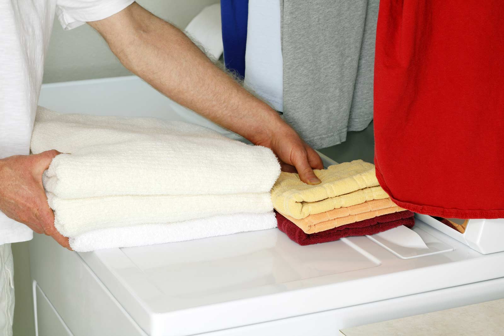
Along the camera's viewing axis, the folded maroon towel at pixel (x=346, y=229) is 1.27 m out.
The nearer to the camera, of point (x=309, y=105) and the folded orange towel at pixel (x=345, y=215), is the folded orange towel at pixel (x=345, y=215).
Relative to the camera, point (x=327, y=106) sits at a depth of 1.47 m.
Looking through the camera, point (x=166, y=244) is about 1.22 m away.
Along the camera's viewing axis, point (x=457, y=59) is 1.14 m out.
